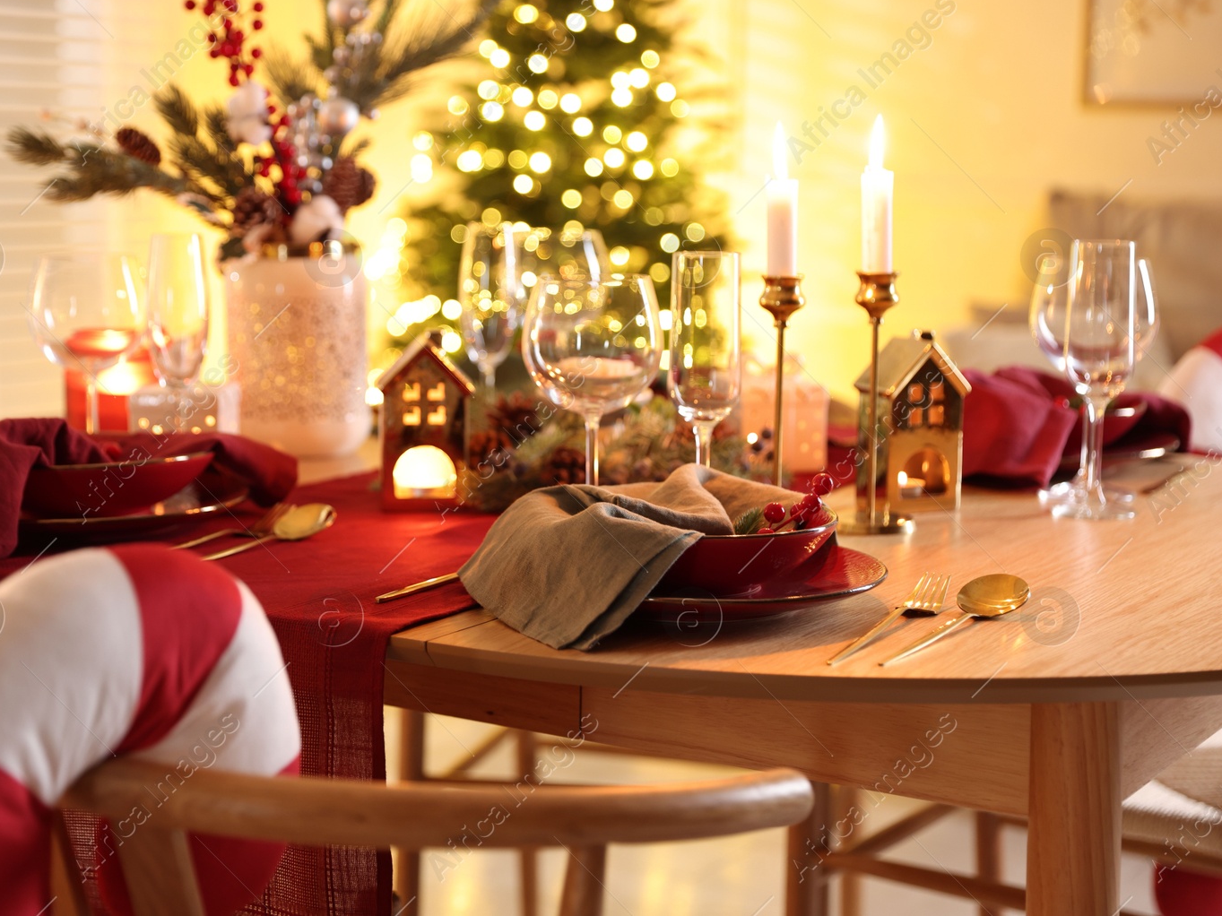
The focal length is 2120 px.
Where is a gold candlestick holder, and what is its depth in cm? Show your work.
Position in the image: (876, 516)
Edge pixels: (873, 533), (876, 272)
Span in the image = sqrt((876 - 873)^2 + (533 - 272)^2) = 261 px
Actual span: about 22.4 cm
Depth = focal length * actual span / span in the image = 2120 * 22.4 / 261 = 181.9 cm
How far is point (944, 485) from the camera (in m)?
1.895
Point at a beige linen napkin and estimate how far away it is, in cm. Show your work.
Position in the image: (599, 548)
Edge pixels: (476, 600), (794, 493)
Span in the image = sqrt((794 - 476)^2 + (600 - 493)^2) = 336 px
Actual span: about 24.2 cm
Depth = focal length * actual span / span in the image = 2120 * 24.2 / 336 = 152.7 cm
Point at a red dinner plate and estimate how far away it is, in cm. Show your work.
Position in the image: (771, 595)
Edge pixels: (634, 615), (883, 566)
Span in the image = sqrt((883 - 634)^2 + (615 - 566)^2) = 254 px
Actual span: about 18.2 cm
Depth = focal length * actual span / span in the image = 2120 * 18.2 / 254 = 151.9 cm
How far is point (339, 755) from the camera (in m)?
1.530
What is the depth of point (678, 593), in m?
1.521
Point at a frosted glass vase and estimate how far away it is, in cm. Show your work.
Position in the image: (301, 351)
Edge pixels: (288, 258), (316, 456)
Span in the image = sqrt((316 - 288)^2 + (456 - 258)^2) = 200 px
Actual span: about 20.4 cm
Depth = focal length * actual span / span in the image = 2120 * 20.4 / 200 = 216.2 cm
